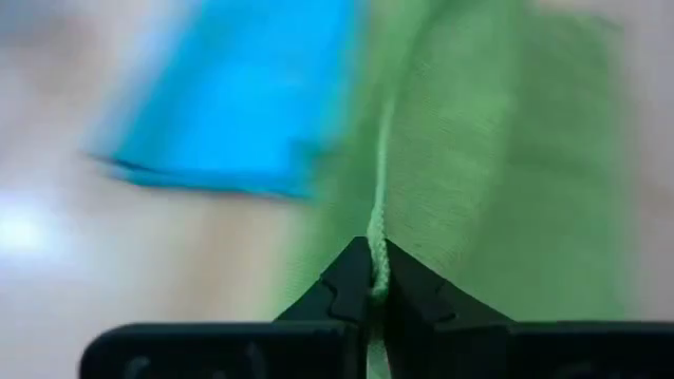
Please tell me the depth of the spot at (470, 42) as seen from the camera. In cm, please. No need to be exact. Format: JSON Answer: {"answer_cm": 25}
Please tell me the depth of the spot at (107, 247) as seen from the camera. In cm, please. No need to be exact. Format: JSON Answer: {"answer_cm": 21}
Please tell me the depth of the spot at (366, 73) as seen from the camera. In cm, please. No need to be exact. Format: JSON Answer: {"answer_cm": 25}
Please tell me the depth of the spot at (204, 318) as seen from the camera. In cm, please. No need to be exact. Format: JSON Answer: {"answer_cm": 19}
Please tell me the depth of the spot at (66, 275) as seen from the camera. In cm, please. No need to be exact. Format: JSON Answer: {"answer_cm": 20}
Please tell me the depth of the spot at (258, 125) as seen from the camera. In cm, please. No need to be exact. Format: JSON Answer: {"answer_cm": 23}
